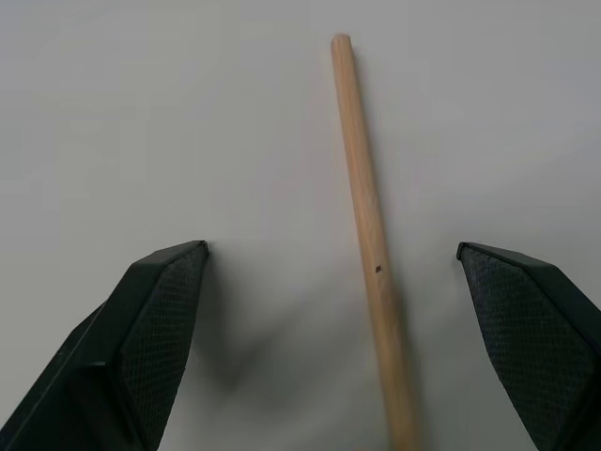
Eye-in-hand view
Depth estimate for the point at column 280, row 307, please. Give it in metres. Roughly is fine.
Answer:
~0.10 m
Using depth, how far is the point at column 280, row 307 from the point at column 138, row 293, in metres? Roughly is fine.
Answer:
~0.04 m
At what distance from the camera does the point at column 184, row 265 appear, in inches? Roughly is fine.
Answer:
~3 in
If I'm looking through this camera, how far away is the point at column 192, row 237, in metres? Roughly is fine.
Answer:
~0.11 m
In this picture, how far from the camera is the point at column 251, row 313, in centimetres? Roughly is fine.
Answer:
~10 cm
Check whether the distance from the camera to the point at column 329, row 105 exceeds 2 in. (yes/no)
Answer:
Yes
